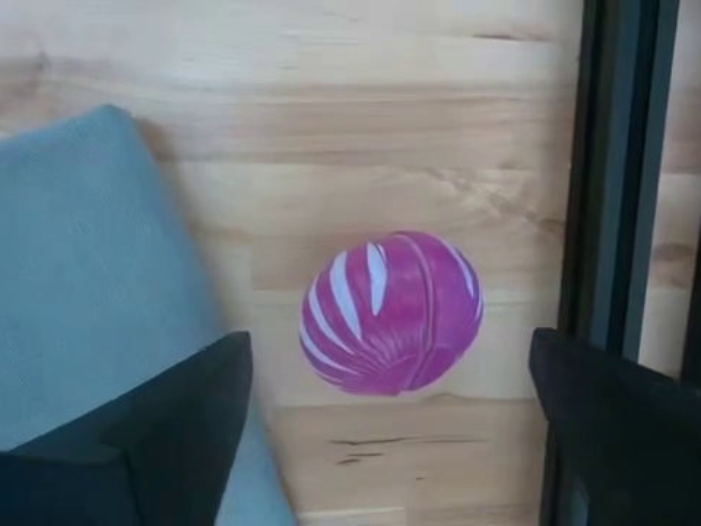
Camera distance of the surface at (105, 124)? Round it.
13 cm.
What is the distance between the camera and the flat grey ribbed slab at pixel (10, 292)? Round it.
13 cm.
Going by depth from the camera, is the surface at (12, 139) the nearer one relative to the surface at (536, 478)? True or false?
True.
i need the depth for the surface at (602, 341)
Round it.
16 cm.
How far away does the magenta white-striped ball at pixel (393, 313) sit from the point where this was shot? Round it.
12 cm.
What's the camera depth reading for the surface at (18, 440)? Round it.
14 cm.
